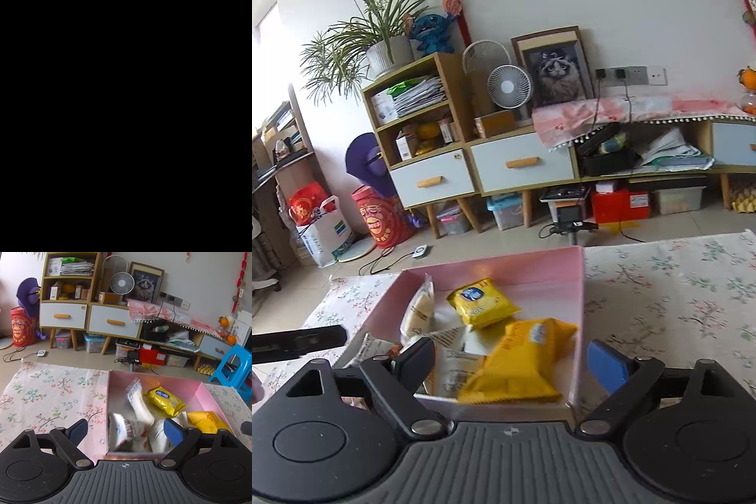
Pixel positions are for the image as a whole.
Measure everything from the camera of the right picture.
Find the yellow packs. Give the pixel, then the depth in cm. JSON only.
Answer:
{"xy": [480, 300], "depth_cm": 31.9}

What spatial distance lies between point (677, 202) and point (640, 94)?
479 mm

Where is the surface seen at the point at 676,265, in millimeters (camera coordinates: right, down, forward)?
(217, 13, 318)

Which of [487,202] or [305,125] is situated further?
[305,125]

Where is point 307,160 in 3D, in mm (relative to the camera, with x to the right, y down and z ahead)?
(-1343, -653, 1566)

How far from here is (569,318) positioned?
0.970ft

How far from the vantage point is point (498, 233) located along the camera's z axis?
1269 millimetres

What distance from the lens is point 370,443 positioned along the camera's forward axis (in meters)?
0.04

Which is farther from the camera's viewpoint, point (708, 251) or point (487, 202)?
point (487, 202)

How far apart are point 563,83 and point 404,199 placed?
0.87m

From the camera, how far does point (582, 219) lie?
0.93m

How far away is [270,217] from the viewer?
5.630ft

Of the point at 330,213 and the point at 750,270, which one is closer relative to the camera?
the point at 750,270

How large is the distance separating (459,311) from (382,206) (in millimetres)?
1241

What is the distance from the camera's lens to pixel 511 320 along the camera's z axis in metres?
0.32

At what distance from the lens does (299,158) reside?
4.788 ft

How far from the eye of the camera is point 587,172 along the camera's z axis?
101.6 centimetres

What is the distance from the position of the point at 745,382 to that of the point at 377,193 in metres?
1.47
